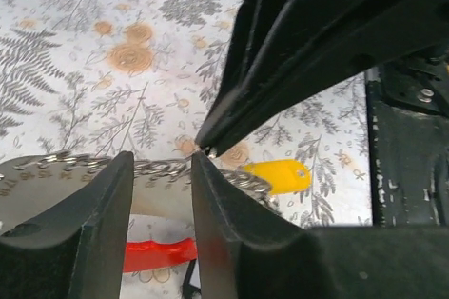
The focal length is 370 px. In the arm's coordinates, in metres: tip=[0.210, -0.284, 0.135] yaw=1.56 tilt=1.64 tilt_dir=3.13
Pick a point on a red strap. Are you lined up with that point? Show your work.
Red strap: pixel (145, 255)
Spot straight below the gripper: (148, 254)
Offset right in the picture ≈ -0.002 m
Offset up in the picture ≈ 0.000 m
Picture right, in the arm's axes = (cos(yaw), sin(yaw)) = (cos(1.56), sin(1.56)) = (0.011, 1.000)
Picture up, in the arm's axes = (-sin(yaw), cos(yaw)) = (-1.000, 0.011)
Move = offset right * picture right + offset up * picture up = -0.002 * (0.011, 1.000) + 0.000 * (-1.000, 0.011) = (0.000, -0.002) m
Target = tip + move = (0.210, -0.284) + (0.000, -0.002) = (0.210, -0.286) m
Length of the move = sqrt(0.000^2 + (-0.002)^2) = 0.002 m
Lined up (within 0.02 m)? 0.002 < 0.02, so yes
